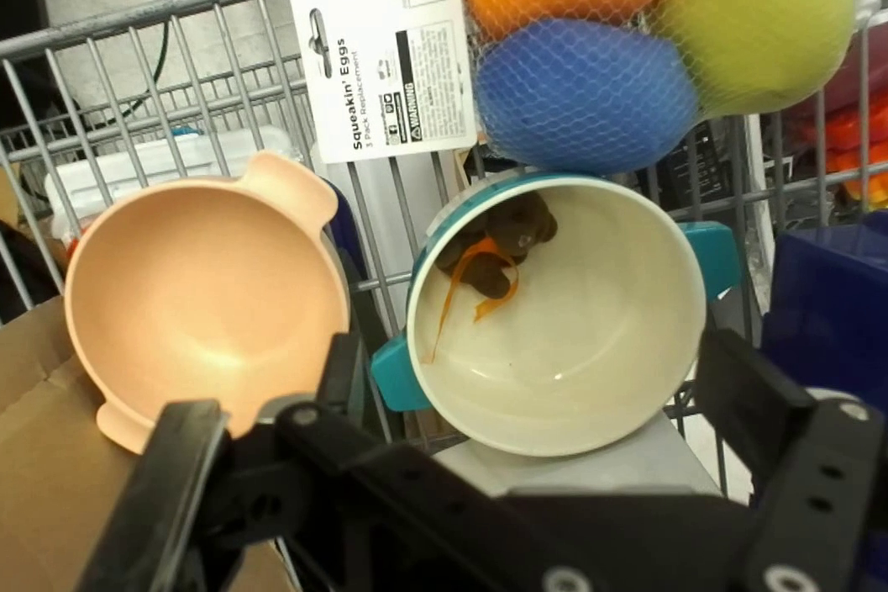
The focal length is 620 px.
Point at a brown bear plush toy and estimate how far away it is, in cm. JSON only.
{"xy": [517, 223], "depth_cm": 27.6}
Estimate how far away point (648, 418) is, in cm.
27.3
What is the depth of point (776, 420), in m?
0.128
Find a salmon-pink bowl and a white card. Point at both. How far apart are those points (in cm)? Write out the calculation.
Salmon-pink bowl: at (207, 288), depth ≈ 30.8 cm
White card: at (383, 34), depth ≈ 25.7 cm
Gap across the image ≈ 13.9 cm
Depth gap = 30.8 − 25.7 = 5.1 cm
Straight-line distance = √(gap across the image² + depth gap²) = √(13.9² + 5.1²) = 14.8 cm
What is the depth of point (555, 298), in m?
0.319
